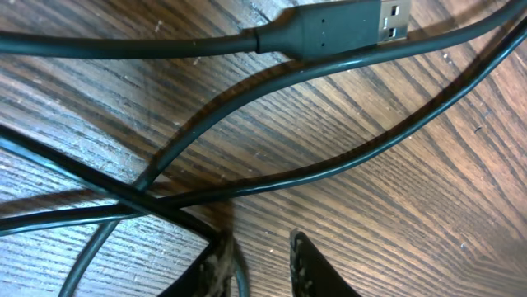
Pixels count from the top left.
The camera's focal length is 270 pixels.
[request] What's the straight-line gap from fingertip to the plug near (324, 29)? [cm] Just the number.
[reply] 7.4
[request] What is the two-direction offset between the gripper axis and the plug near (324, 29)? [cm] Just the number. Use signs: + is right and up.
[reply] 1.9, 6.9
